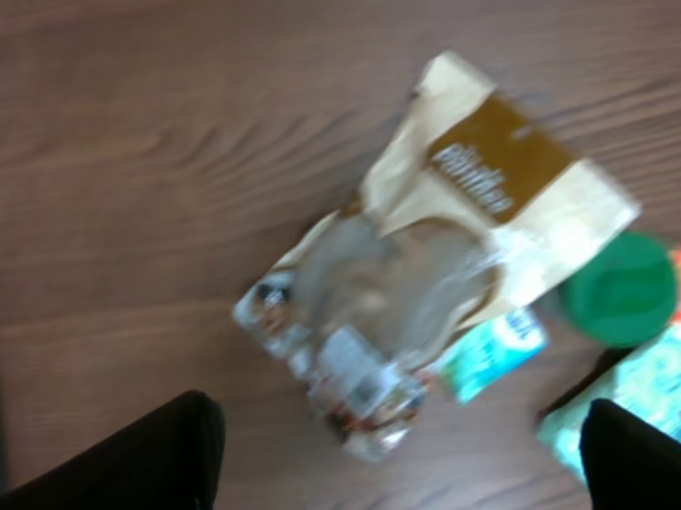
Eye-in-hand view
the green cap seen at (619, 295) distance along gripper axis (millimeters):
149
the green cap seen at (619, 295) horizontal side vs hand:
right
